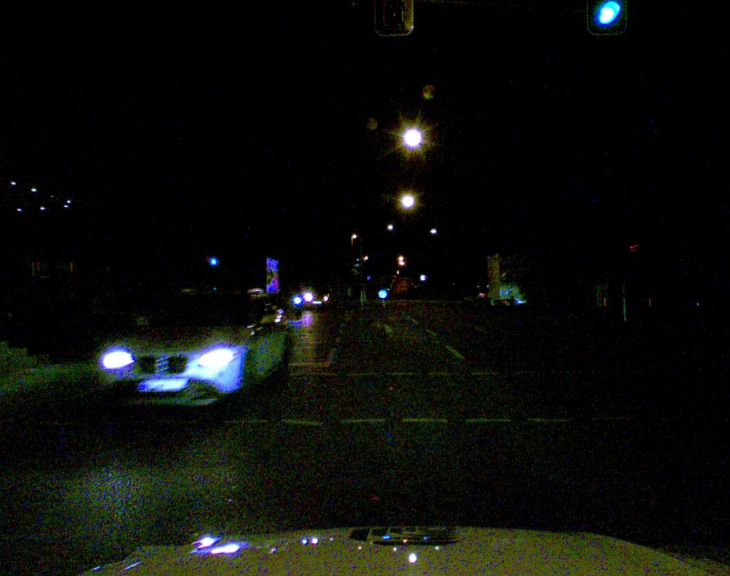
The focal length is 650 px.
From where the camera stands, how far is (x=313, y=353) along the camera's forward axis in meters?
15.0

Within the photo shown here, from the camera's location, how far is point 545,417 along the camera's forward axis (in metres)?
7.44

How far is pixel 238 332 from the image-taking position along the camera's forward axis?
8.82 metres

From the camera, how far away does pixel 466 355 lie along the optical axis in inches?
555

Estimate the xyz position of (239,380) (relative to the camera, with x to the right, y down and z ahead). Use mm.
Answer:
(-1586, 1169, 8431)

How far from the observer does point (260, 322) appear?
9618mm

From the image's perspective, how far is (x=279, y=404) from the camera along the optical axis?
8.39 metres

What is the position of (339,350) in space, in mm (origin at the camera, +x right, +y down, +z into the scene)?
(-581, 1443, 15384)

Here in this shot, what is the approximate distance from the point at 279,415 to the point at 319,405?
0.70 metres

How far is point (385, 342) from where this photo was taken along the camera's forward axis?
1705 centimetres

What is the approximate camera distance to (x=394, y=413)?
787 cm

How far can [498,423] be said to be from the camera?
7.10m

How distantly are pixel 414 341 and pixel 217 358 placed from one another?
9.90 meters

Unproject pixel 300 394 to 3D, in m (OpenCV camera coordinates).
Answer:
(-0.89, 1.47, 9.16)
